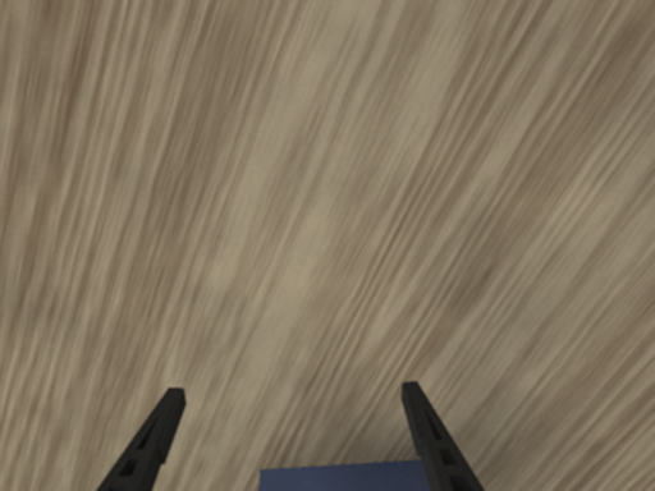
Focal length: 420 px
What's the range from the camera to the spot at [253, 399]? Measure in inches. Answer in a sentence. Relative to the camera, the spot at [253, 399] sits at a depth of 9.3 inches.
I want to know how far the spot at [71, 255] is from the camera. Measure in inches. Answer in a sentence. The spot at [71, 255] is at a depth of 7.7 inches.
distance camera the spot at [438, 212]
Measure in inches. Answer in a sentence. The distance from the camera to the spot at [438, 212] is 7.9 inches.
Taking 20 inches as the threshold, is the spot at [646, 50] beyond it from the camera? no
